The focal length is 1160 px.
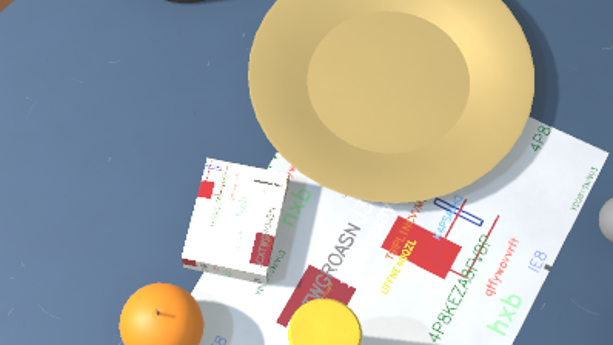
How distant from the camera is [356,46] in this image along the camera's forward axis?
1085 mm

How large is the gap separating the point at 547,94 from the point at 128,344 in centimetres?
44.0

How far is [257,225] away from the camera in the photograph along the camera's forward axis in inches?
38.87

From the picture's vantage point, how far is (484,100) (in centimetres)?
106.0

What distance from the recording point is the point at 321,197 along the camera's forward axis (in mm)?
1028

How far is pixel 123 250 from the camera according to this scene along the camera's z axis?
1004 mm

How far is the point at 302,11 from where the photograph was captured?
108.9cm

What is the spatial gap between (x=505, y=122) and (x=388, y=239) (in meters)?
0.15

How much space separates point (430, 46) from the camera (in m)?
1.09

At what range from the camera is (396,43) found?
3.567 feet

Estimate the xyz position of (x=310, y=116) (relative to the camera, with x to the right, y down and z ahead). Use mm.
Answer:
(3, -51, 1053)

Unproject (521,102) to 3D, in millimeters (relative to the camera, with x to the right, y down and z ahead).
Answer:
(187, -61, 1050)

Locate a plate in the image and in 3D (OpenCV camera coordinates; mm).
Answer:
(391, 77), at (77, -86, 1073)
